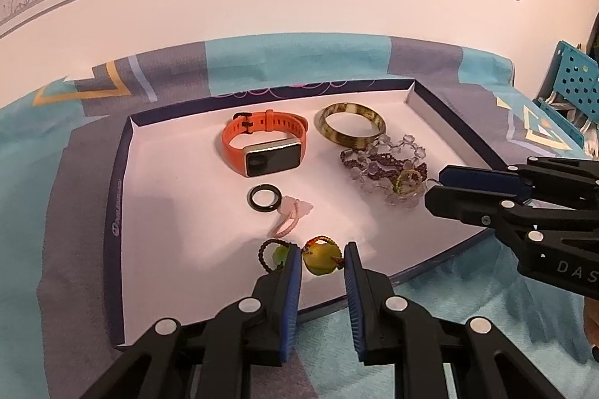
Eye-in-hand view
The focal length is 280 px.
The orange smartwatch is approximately 6 cm in width.
